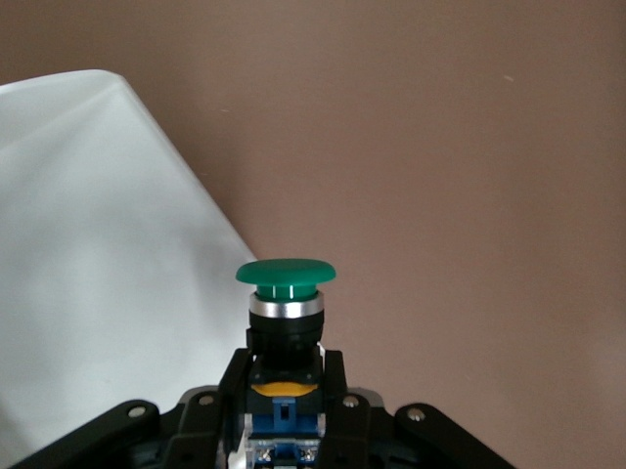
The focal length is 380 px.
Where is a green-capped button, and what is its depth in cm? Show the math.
Pixel: (281, 278)
Opposite edges: (238, 280), (331, 280)
Span in the image = 331 - 238 = 93 px
True span ≈ 3.5 cm
Depth = focal length · true span / span in the image = 380 · 3.5 / 93 = 14.3 cm
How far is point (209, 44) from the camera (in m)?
0.348
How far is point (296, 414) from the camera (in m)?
0.130
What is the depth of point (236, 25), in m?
0.352
